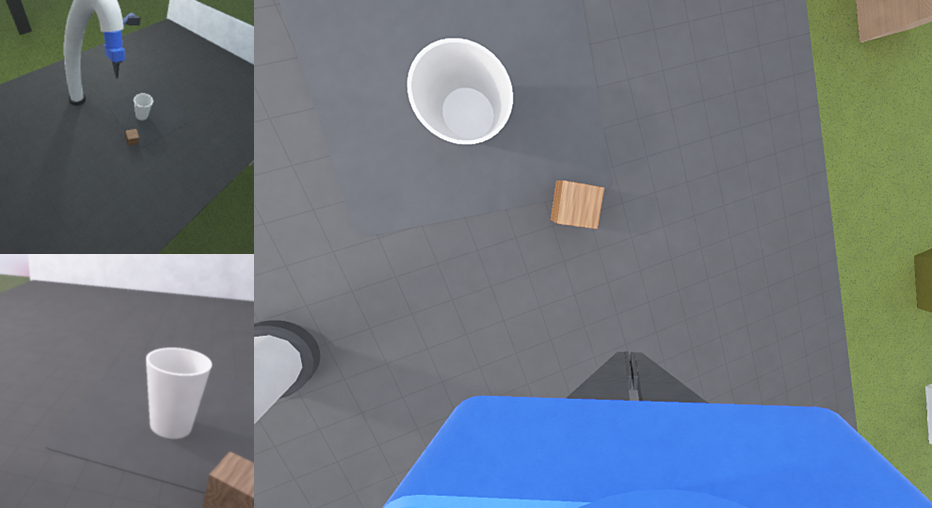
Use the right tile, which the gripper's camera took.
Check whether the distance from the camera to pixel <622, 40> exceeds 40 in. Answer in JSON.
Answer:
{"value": false}
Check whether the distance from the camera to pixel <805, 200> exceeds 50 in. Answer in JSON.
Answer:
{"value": false}
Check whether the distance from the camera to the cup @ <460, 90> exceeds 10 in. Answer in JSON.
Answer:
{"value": true}
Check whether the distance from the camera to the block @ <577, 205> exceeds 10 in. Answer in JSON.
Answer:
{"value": true}
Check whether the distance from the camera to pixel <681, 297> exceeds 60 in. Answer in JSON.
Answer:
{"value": false}
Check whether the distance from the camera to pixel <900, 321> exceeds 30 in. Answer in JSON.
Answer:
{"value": true}
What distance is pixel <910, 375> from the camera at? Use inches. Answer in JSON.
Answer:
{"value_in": 76.5}
